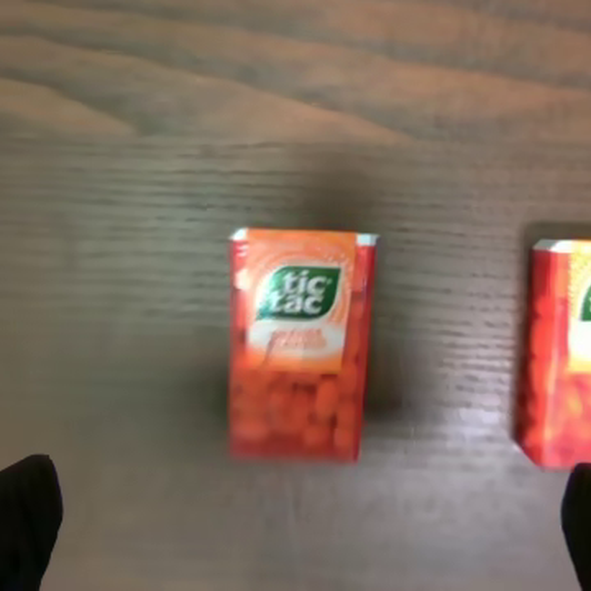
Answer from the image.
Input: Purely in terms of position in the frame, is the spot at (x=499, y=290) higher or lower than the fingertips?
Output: Higher
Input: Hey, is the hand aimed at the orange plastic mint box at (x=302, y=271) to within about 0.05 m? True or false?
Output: True
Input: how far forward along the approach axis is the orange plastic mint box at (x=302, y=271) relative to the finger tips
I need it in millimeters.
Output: 53 mm
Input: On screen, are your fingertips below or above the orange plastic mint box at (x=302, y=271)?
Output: Below
